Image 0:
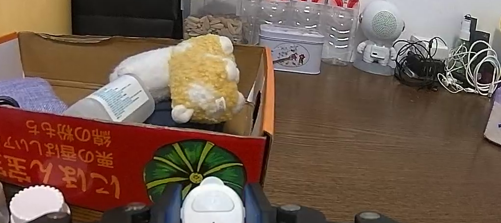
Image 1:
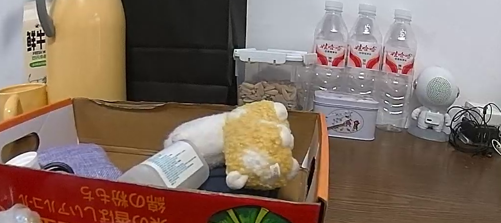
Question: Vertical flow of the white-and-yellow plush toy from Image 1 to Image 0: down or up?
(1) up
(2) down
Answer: 1

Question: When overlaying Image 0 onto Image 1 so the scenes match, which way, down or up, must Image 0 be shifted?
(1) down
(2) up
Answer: 1

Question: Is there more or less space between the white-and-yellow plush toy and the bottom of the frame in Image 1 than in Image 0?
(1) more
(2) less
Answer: 2

